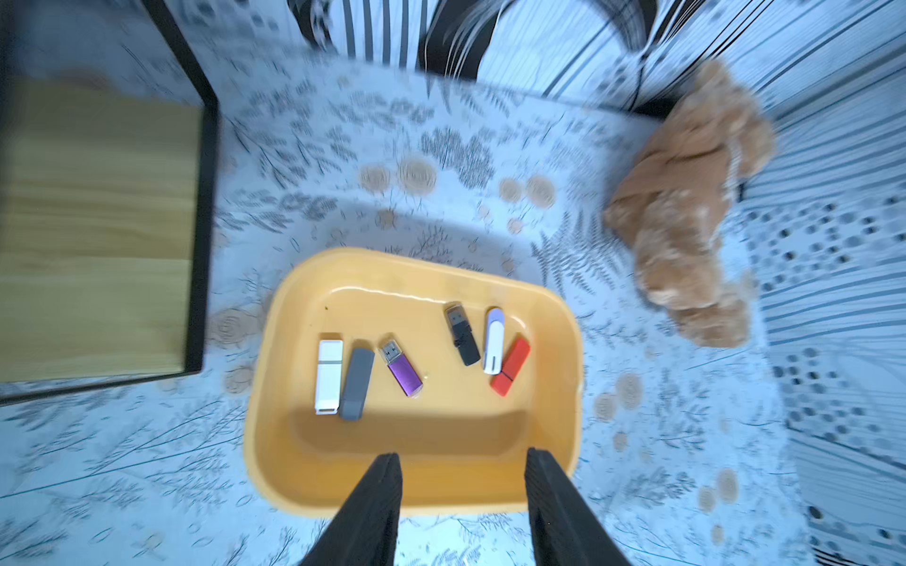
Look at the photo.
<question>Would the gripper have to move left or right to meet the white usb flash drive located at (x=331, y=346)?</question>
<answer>left</answer>
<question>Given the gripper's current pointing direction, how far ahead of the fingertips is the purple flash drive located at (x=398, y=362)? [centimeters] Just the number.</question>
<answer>15.6</answer>
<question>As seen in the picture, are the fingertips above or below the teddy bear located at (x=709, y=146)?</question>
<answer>Below</answer>
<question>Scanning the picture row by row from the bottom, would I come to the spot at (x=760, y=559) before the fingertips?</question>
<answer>Yep</answer>
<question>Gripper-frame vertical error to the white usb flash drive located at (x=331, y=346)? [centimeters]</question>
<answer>7.4 down</answer>
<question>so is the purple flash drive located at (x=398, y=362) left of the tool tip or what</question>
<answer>Yep</answer>
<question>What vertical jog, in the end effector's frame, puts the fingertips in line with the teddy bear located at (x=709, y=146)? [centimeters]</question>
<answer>5.6 up</answer>
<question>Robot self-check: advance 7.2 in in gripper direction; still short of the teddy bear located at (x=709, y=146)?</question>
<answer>Yep</answer>
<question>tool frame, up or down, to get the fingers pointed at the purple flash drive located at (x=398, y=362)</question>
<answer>down</answer>
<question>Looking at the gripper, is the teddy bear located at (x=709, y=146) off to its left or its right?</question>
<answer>right</answer>
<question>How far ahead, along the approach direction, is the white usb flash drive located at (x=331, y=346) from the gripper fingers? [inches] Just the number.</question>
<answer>5.9</answer>
